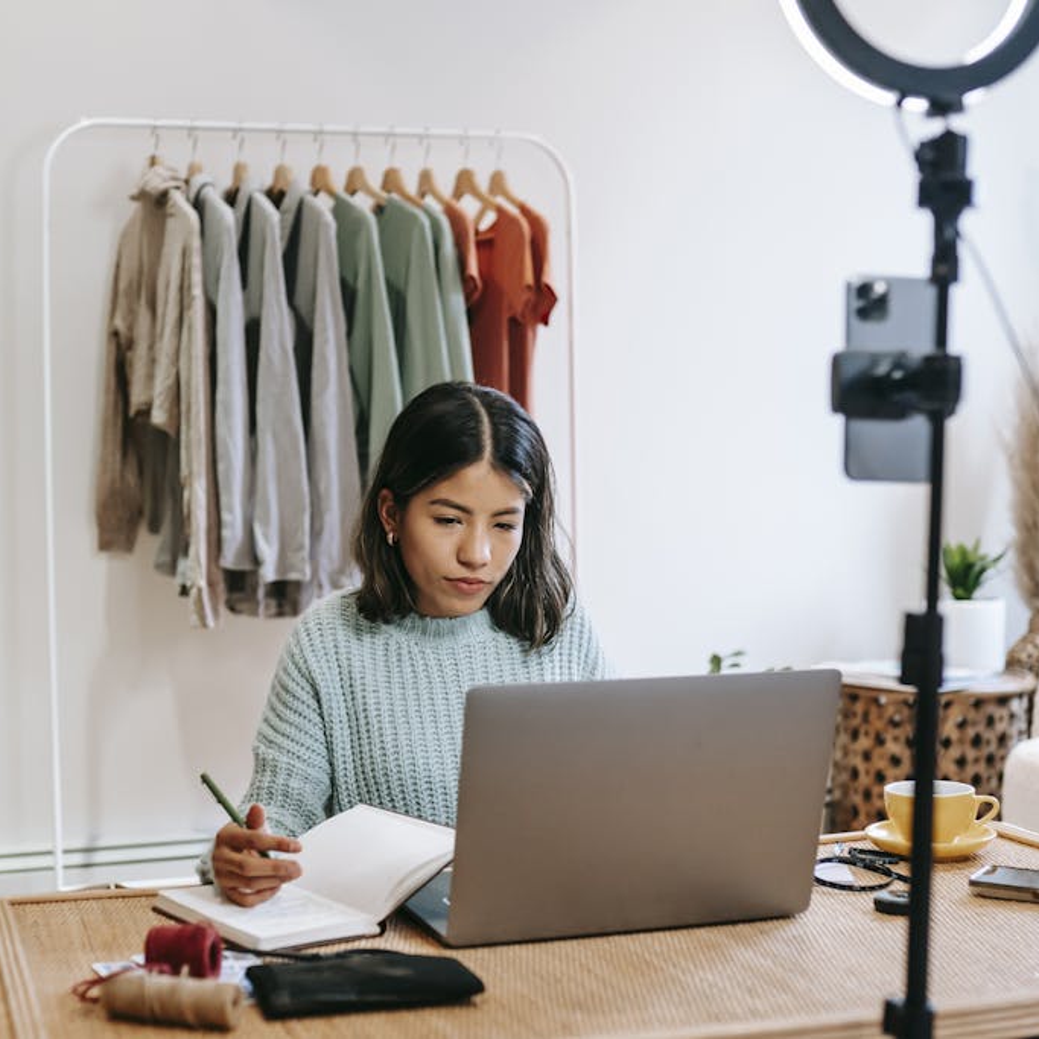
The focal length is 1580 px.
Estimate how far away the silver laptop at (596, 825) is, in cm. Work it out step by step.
Endpoints: (406, 902), (813, 880)
True size ≈ 34.4 cm
Apparent size = √((813 - 406)² + (902 - 880)²) = 408 px
Distance from the camera = focal length · true size / apparent size = 1580 · 34.4 / 408 = 133.2 cm
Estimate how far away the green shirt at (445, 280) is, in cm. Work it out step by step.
Endpoints: (437, 203), (465, 381)
True size ≈ 35.7 cm
Apparent size = √((465 - 437)² + (381 - 203)²) = 180 px
Distance from the camera = focal length · true size / apparent size = 1580 · 35.7 / 180 = 313.4 cm
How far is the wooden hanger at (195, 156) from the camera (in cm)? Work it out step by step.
Endpoints: (196, 130), (193, 178)
True size ≈ 9.5 cm
Apparent size = √((196 - 193)² + (178 - 130)²) = 48 px
Distance from the camera = focal length · true size / apparent size = 1580 · 9.5 / 48 = 312.7 cm
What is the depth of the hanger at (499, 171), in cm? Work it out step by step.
Endpoints: (498, 131), (502, 202)
True size ≈ 15.0 cm
Apparent size = √((502 - 498)² + (202 - 131)²) = 71 px
Distance from the camera = focal length · true size / apparent size = 1580 · 15.0 / 71 = 333.8 cm
